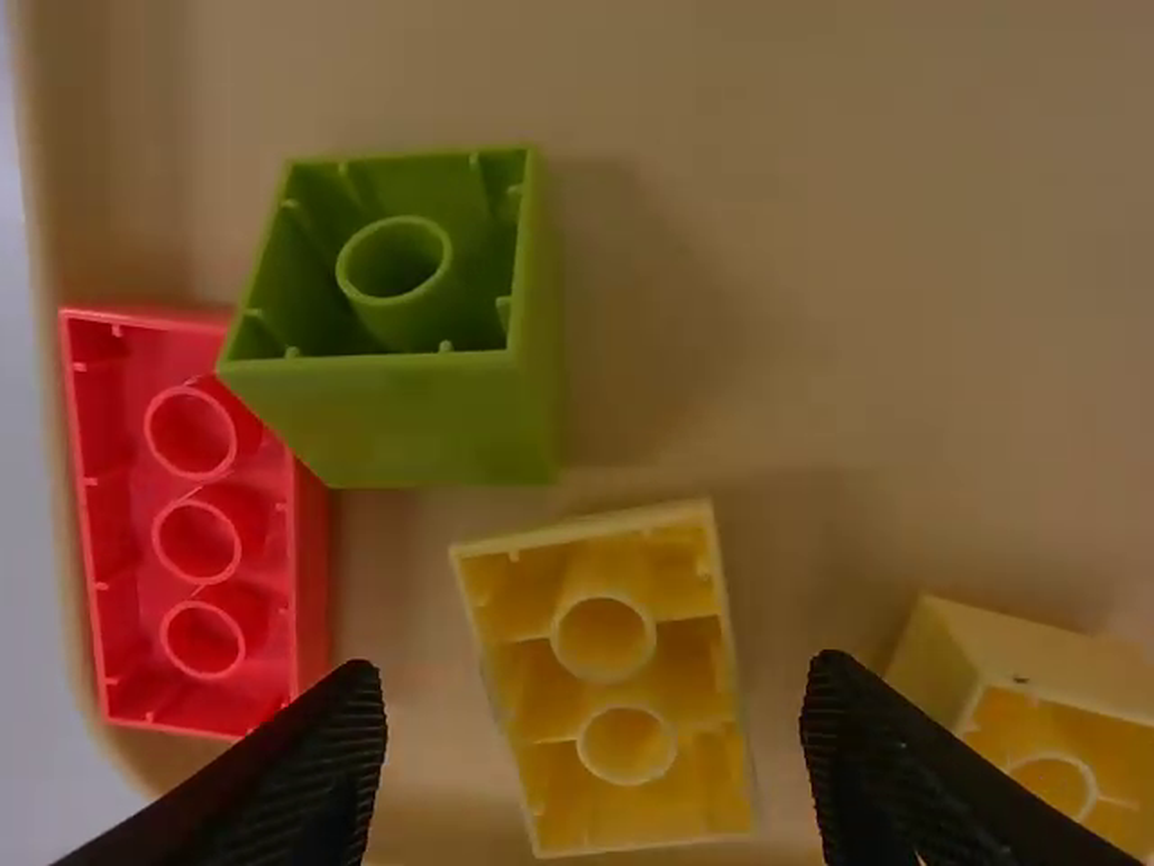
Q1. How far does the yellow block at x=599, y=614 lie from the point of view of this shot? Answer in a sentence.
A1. The range from the camera to the yellow block at x=599, y=614 is 9.3cm.

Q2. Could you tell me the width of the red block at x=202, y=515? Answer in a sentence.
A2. A gripper closing on the red block at x=202, y=515 needs an opening of about 3.5cm.

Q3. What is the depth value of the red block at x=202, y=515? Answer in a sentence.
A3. Looking through the camera, the red block at x=202, y=515 is about 10.6cm away.

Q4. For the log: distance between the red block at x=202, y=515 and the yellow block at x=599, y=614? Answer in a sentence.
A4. The actual distance between the red block at x=202, y=515 and the yellow block at x=599, y=614 is close to 6.2cm.

